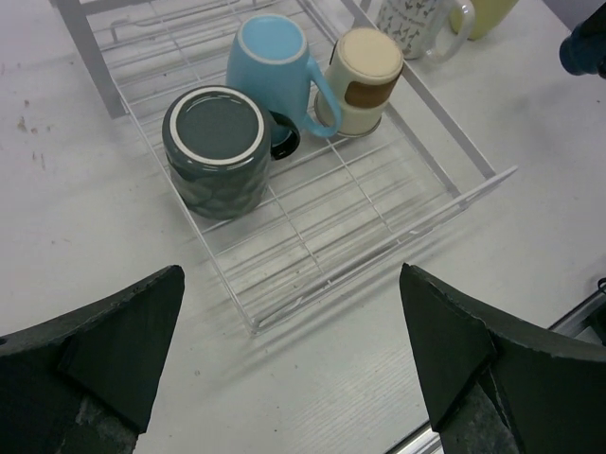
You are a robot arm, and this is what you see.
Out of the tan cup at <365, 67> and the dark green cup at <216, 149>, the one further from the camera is the tan cup.
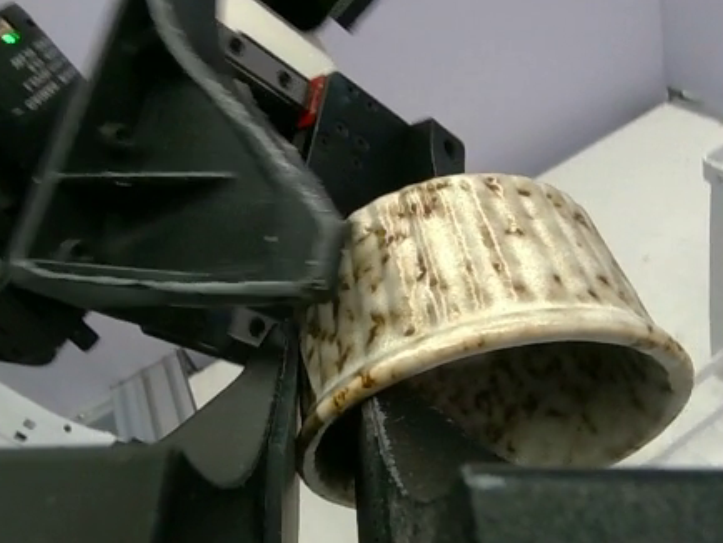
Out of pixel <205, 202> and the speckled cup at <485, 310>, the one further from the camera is pixel <205, 202>.
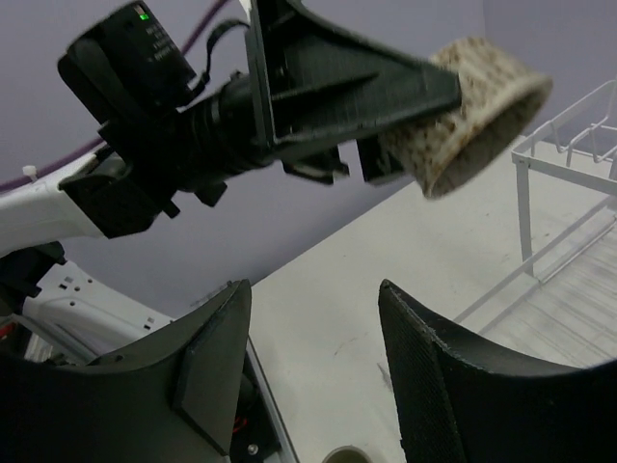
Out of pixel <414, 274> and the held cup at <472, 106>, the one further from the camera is pixel <414, 274>.
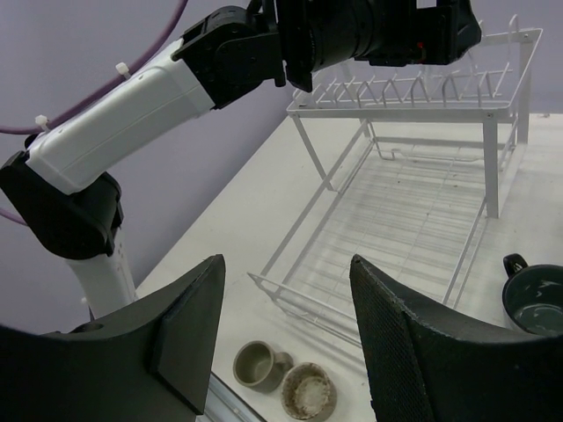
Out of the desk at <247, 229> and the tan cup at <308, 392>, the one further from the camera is the desk.
